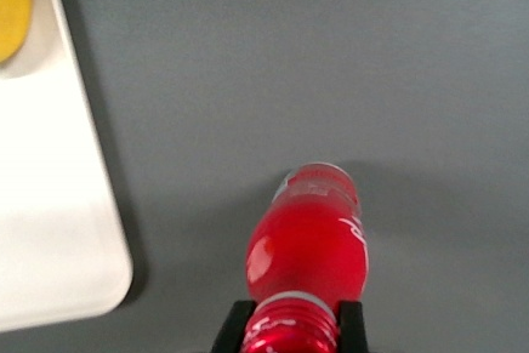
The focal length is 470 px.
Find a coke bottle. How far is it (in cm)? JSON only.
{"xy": [305, 245], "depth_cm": 17.4}
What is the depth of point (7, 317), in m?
0.36
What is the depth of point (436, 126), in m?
0.33
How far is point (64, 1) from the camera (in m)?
0.32
